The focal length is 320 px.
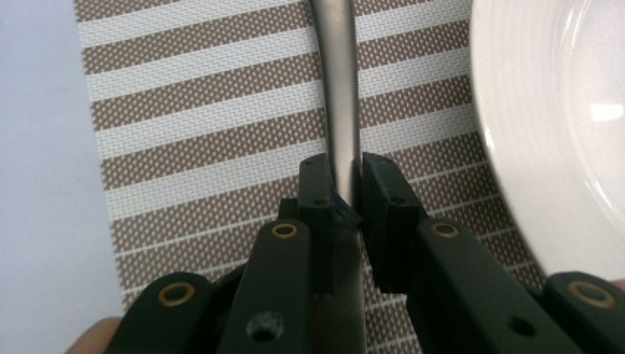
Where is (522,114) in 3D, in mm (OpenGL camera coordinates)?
(58, 17, -88)

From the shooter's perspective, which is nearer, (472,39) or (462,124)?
(472,39)

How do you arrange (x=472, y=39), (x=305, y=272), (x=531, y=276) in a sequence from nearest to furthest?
1. (x=305, y=272)
2. (x=472, y=39)
3. (x=531, y=276)

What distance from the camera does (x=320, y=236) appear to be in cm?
7.7

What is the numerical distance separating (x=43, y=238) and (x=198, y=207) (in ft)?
0.182

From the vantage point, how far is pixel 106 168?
116 mm

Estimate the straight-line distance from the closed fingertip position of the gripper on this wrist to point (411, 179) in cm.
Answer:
2.7

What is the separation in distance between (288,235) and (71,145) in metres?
0.099

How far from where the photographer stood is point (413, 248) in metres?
0.075

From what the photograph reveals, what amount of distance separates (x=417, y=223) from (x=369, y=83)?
0.066 metres

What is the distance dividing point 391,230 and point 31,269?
123mm

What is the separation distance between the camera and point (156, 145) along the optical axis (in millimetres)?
117

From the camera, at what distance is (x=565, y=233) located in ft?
0.270

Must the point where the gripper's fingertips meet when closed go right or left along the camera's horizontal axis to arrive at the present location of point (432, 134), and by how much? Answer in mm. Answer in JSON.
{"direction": "right", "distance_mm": 35}

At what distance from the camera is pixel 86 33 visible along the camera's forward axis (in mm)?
125

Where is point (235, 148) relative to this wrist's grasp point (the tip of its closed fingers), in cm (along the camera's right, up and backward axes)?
(-3.8, 1.3, -0.6)

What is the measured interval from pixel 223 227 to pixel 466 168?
90mm

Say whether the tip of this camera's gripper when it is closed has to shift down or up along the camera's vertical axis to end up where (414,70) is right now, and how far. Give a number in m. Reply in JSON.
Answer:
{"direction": "up", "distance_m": 0.043}

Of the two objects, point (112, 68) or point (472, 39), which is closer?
point (472, 39)

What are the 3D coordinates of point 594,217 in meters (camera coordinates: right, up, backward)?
(0.079, -0.011, -0.089)

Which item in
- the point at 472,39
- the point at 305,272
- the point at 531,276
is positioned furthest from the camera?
the point at 531,276

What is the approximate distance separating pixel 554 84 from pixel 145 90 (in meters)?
0.140

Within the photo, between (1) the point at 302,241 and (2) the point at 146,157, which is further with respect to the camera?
(2) the point at 146,157

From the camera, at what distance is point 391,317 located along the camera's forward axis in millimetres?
108

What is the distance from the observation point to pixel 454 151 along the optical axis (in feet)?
0.386

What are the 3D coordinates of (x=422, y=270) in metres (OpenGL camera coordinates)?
(0.024, -0.021, -0.070)

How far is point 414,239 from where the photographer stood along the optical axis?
74 millimetres
